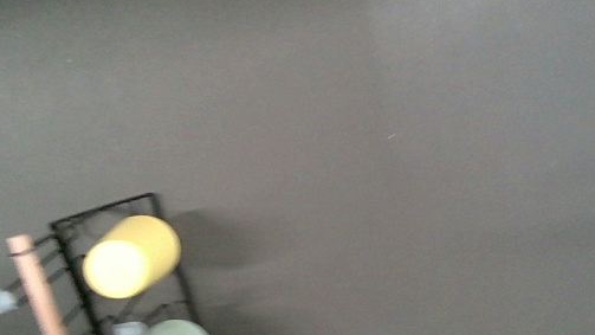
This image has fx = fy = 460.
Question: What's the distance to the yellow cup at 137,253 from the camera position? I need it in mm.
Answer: 431 mm

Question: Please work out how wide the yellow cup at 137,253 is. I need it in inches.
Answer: 2.7 in

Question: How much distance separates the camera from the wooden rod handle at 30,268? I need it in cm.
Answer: 40.2 cm

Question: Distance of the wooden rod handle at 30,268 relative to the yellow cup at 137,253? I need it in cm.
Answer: 9.0 cm

